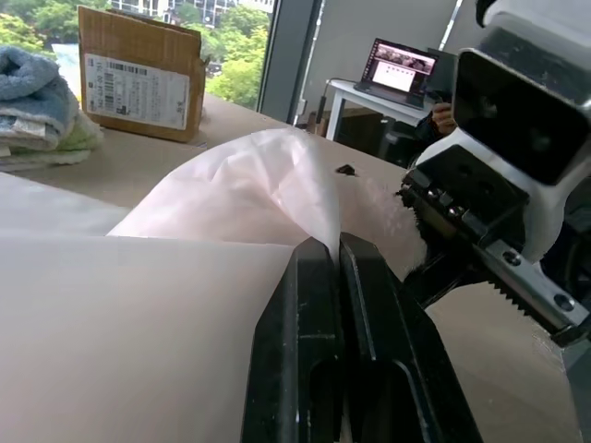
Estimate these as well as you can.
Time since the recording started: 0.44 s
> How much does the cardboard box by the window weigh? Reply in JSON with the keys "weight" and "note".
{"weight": null, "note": "The photo doesn't show how much the box weighs, so I can't tell."}
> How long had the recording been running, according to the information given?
It had been running for 0.44 s.
> Measured from the camera, is the spot at pixel (493, 90) farther than the spot at pixel (192, 91)? Return a boolean.
false
> How far does the camera sit from the laptop at (402, 69)?
1.008m, roughly.
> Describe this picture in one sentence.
A black gripper pinches a piece of pale, thin material on a table, with another robot arm at the right, a cardboard box and folded towels at the left, and an open laptop in the background.
> Looking at this photo, what's the depth of the spot at pixel (19, 176)?
I'd estimate 0.349m.
